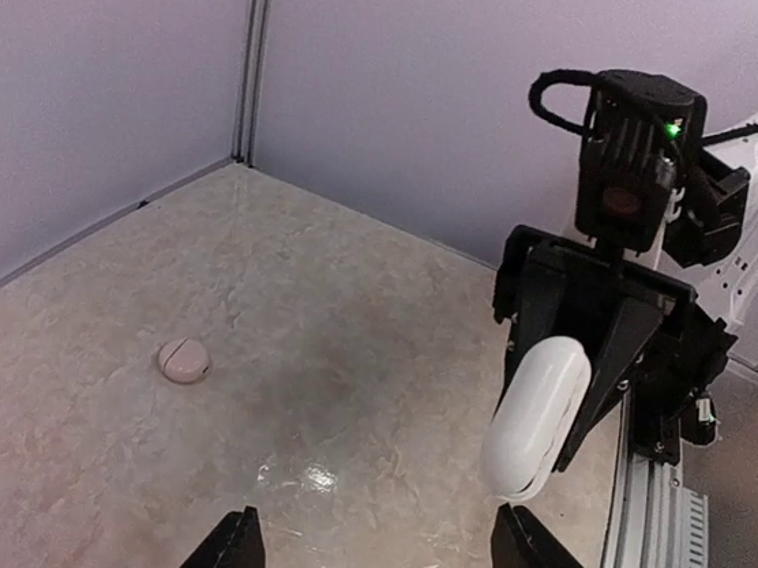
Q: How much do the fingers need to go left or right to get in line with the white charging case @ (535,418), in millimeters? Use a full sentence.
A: Lining my fingers up with the white charging case @ (535,418) takes a sideways move of 57 mm right.
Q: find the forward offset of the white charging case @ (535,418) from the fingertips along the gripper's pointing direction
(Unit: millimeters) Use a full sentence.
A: The approach depth from the fingertips to the white charging case @ (535,418) is about 61 mm.
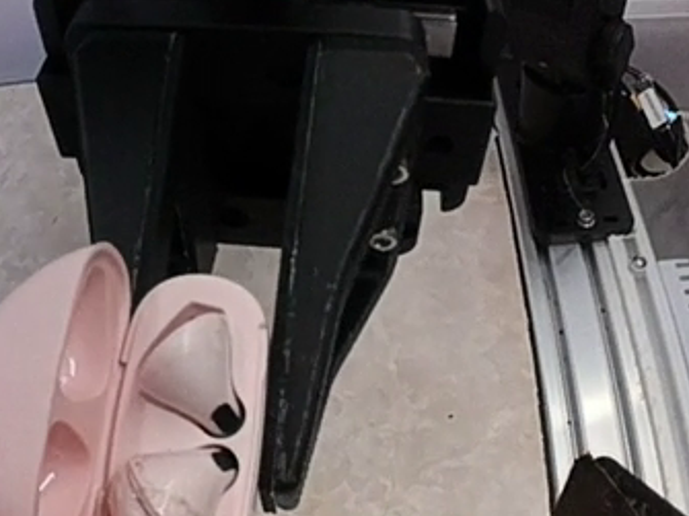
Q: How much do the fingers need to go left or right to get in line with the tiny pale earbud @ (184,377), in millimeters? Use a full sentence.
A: Lining my fingers up with the tiny pale earbud @ (184,377) takes a sideways move of 13 mm left.
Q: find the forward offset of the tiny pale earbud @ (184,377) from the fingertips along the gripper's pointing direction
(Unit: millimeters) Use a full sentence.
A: The approach depth from the fingertips to the tiny pale earbud @ (184,377) is about 9 mm.
